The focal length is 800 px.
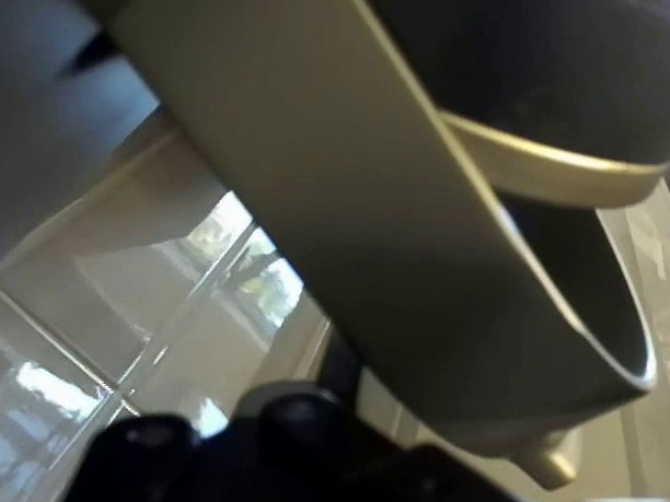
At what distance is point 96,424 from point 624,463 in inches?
12.33

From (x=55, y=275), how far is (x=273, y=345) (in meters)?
0.200

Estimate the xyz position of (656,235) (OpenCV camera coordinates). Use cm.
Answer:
(24.8, -1.2, 59.4)

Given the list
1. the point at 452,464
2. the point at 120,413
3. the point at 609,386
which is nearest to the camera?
the point at 452,464

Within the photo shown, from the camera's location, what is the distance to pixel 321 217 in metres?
0.117

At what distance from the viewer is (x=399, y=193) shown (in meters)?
0.111

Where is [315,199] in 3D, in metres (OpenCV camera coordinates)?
(-0.003, -0.007, 0.116)

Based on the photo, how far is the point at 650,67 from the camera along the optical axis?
12.1 centimetres

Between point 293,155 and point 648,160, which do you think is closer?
point 293,155

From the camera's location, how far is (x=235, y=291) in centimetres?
69.8

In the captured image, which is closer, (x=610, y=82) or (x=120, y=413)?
(x=610, y=82)

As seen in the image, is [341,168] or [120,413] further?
[120,413]

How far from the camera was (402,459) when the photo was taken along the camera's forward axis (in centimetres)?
9.6

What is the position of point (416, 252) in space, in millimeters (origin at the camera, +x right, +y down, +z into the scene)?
(12, 0, 114)

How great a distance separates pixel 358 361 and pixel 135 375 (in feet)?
1.482

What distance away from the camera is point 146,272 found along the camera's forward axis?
62.2 cm

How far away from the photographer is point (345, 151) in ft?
0.364

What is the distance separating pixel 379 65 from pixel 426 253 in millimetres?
27

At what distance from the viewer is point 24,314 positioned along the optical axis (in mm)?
518

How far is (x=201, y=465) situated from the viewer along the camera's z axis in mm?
112

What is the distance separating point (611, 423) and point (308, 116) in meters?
0.423

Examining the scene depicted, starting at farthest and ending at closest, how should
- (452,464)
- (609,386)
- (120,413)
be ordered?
(120,413)
(609,386)
(452,464)
